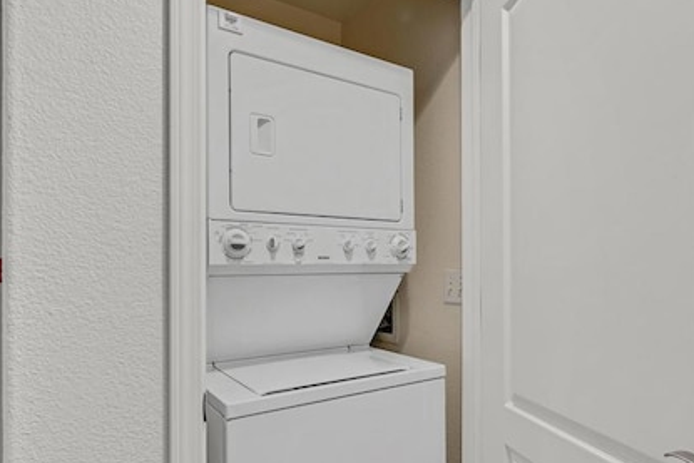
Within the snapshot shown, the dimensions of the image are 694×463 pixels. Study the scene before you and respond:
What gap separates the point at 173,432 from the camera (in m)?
0.81

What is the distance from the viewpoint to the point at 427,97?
177 cm

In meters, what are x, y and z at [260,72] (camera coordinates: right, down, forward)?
(-0.24, -0.43, 1.31)

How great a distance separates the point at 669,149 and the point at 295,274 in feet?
3.27

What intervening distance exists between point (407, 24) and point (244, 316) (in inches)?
53.2

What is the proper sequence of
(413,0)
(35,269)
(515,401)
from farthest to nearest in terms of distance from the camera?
1. (413,0)
2. (515,401)
3. (35,269)

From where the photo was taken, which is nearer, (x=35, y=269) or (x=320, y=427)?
(x=35, y=269)

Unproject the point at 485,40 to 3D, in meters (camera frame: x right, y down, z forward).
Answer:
(0.40, -0.53, 1.31)

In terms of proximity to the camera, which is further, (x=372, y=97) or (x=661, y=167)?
(x=372, y=97)

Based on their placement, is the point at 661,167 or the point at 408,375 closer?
the point at 661,167

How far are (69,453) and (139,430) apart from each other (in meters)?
0.10

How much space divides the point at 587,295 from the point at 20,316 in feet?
3.28

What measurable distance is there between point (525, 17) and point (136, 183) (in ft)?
3.17

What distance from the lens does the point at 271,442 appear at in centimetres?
106

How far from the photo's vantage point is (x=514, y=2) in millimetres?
1190

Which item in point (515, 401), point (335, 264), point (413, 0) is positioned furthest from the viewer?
point (413, 0)

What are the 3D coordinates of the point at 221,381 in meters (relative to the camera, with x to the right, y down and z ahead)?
(-0.33, 0.41, 1.20)

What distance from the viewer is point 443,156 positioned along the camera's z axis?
5.46 feet

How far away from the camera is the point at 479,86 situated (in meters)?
1.37

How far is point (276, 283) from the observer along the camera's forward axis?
1385mm

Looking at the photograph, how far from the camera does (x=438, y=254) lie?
165 cm

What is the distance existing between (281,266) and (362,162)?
43 centimetres

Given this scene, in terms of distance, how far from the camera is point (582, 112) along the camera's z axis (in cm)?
93
